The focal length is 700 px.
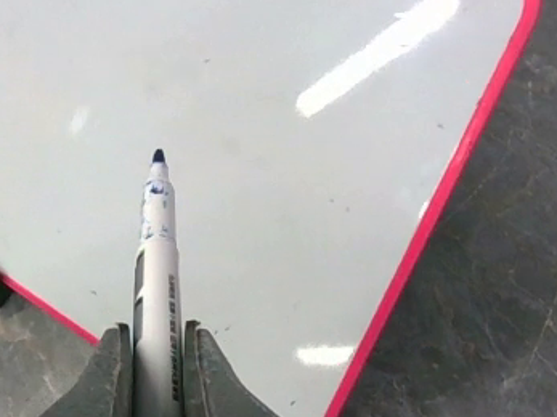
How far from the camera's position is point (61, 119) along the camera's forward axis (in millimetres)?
395

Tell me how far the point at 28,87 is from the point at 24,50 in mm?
21

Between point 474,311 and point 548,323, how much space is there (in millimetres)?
40

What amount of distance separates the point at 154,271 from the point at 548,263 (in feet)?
1.143

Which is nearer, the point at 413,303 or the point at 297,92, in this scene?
the point at 297,92

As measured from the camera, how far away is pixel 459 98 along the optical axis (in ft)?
0.983

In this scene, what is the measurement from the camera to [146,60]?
362 mm

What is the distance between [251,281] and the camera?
0.363 m

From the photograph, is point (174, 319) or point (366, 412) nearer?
point (174, 319)

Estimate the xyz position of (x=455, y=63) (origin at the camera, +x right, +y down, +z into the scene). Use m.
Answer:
(0.069, -0.058, 0.298)

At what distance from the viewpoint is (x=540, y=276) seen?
43.8 centimetres

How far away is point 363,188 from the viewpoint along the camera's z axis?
326 millimetres

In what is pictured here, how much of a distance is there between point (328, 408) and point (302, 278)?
0.229 feet

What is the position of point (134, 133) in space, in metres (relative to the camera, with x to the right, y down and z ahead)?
(-0.079, -0.041, 0.375)

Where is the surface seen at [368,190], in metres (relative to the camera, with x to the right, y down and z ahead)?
(0.039, -0.008, 0.325)

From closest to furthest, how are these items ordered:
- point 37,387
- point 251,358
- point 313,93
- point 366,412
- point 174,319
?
1. point 174,319
2. point 313,93
3. point 251,358
4. point 366,412
5. point 37,387

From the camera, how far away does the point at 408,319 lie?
435 millimetres

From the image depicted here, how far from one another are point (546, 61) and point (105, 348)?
0.443 meters

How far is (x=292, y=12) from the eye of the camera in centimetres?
32.3

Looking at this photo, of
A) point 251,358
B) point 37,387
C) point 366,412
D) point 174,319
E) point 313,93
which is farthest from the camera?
point 37,387

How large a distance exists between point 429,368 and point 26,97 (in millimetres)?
289

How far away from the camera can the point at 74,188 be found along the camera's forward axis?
40.3 centimetres

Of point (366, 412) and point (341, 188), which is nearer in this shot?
point (341, 188)
